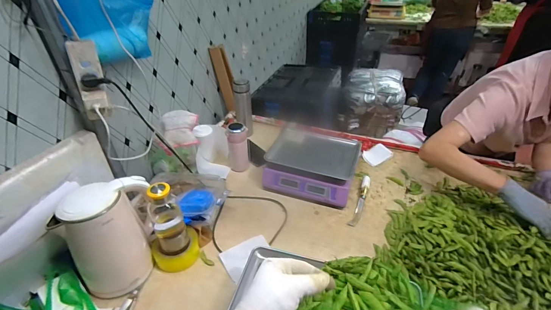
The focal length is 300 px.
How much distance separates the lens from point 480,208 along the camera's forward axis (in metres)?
0.860

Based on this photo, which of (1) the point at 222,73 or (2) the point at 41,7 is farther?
(1) the point at 222,73

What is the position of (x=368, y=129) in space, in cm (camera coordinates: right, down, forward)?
(69.8, -19.1, 221.7)

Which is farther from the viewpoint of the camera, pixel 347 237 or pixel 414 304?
pixel 347 237

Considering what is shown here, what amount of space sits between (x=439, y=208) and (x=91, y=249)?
0.883 m

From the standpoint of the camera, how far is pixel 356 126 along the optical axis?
2.211m

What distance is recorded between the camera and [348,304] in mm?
468

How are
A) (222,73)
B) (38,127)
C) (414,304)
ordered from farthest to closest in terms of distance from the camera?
(222,73)
(38,127)
(414,304)

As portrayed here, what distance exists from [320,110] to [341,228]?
2.981 feet

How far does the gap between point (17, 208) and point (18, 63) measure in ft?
0.970

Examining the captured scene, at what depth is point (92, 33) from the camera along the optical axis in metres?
0.667

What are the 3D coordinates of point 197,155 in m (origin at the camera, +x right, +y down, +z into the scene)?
(-0.272, 0.001, 1.036)

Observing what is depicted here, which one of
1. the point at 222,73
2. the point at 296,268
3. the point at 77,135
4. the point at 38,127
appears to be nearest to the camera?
the point at 296,268

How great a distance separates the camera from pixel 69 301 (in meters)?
0.631

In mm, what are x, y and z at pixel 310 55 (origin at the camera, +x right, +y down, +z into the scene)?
(315, -898, 2667)

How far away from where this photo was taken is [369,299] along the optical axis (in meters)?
0.473

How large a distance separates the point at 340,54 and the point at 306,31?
13.86 inches

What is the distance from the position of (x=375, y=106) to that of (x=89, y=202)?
1.987m

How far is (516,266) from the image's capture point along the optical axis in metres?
0.657

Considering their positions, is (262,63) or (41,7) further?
(262,63)

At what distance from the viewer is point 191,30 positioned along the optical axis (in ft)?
3.603

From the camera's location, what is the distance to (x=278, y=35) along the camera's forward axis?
1.936 metres

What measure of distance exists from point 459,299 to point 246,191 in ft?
2.001
